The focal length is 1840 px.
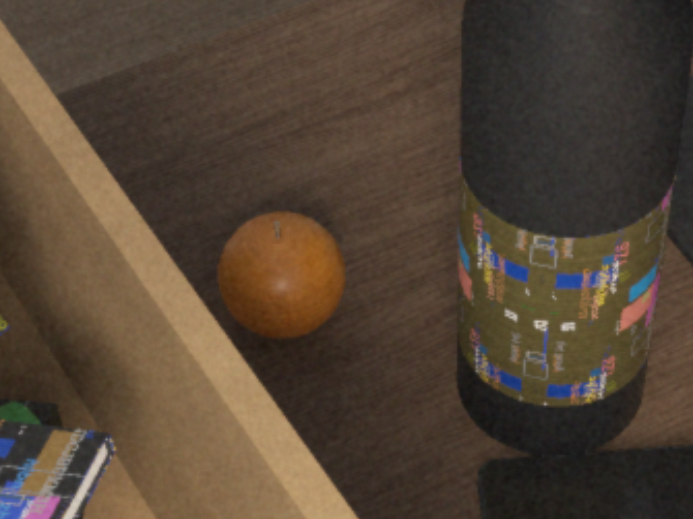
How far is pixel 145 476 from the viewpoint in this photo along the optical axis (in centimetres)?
81.5

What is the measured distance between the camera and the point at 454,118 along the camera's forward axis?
3.282 feet

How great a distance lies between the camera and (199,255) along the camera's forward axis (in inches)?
37.19

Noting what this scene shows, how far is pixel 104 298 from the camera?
2.374 ft

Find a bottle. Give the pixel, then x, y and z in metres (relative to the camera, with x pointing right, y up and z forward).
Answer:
[567,158], at (0.083, 0.038, 0.705)
